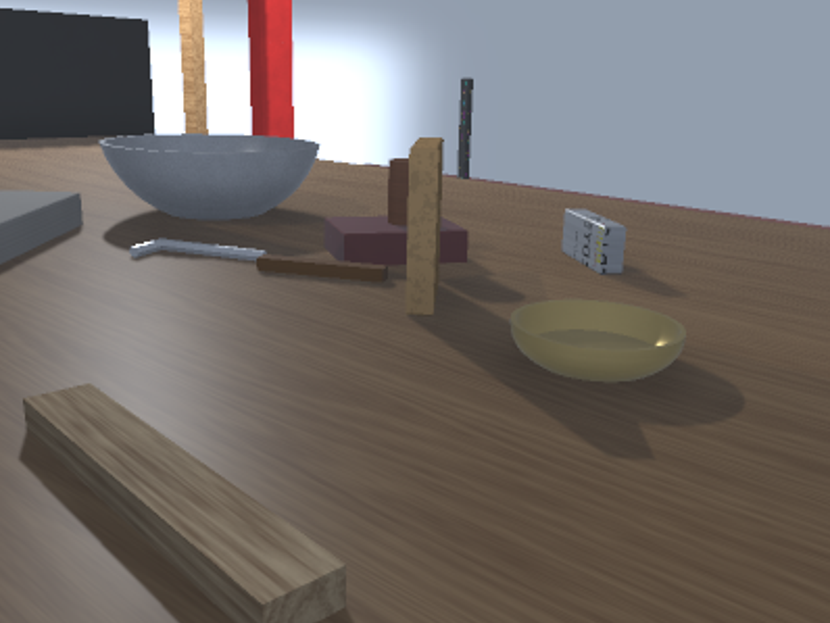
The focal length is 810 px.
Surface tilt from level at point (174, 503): 0 degrees
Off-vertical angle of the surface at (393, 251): 0 degrees
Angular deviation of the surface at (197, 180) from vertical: 30 degrees
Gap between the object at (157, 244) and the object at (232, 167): 5.8 centimeters
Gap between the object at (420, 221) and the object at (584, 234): 8.5 centimeters
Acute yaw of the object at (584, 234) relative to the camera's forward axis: 11 degrees
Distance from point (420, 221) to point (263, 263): 10.4 centimeters
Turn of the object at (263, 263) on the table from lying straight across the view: 16 degrees
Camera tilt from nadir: 74 degrees
